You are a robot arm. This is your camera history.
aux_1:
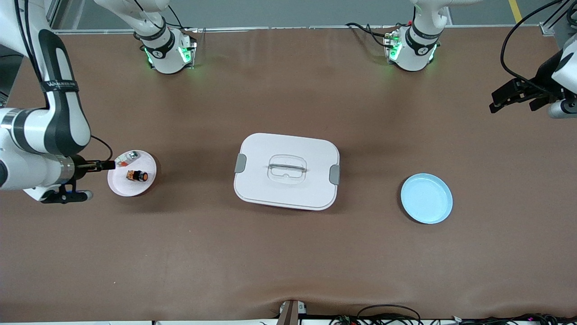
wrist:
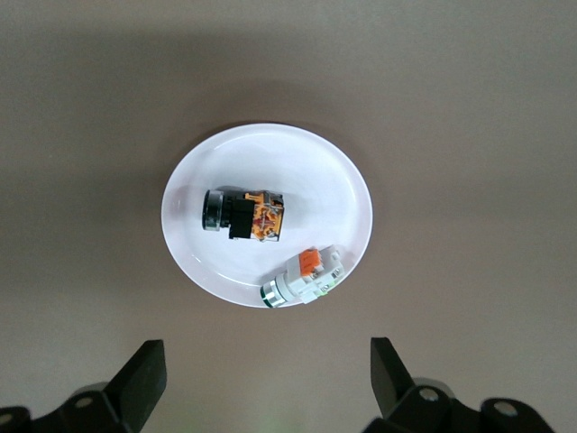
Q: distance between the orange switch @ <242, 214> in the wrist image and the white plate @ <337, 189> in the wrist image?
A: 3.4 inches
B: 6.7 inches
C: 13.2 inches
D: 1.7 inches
A
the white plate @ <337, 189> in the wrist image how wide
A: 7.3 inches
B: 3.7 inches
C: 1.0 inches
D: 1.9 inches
A
